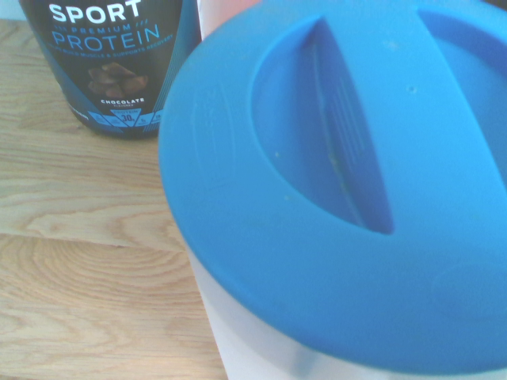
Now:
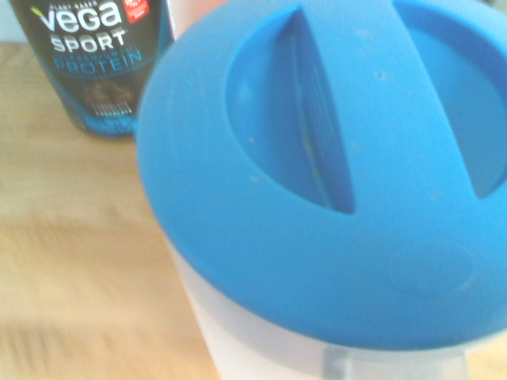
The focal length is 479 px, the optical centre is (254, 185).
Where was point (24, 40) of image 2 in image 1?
[22, 16]
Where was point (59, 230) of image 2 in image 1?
[51, 241]
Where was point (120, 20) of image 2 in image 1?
out of view
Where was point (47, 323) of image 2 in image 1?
[32, 358]
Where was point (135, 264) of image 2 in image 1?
[143, 286]
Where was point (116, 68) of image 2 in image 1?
[127, 45]
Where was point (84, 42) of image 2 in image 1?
[90, 10]
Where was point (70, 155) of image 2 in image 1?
[69, 151]
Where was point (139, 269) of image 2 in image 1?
[146, 293]
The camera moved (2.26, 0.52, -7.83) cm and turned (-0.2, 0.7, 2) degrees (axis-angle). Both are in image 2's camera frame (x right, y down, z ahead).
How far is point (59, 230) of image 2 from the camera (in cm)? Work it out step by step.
Match in image 1: (51, 241)
Lens distortion: small
Without the rotation = (51, 241) rotated by (0.2, -0.7, -2) degrees = (46, 247)
Parallax in y = 247 - 230 = 17 px
Pixels from centre = 247 - 185 = 62 px
Depth = (focal length · move down - pixels from centre · move ahead) / parallax = (479 · 0.52 - 62 · (-7.83)) / 17 = (249.08 - (-485.46)) / 17 = 734.54 / 17 = 43.2 cm
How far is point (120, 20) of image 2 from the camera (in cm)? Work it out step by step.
Match in image 1: out of view, so can't triangulate
Depth by eye ≈ 37.4 cm
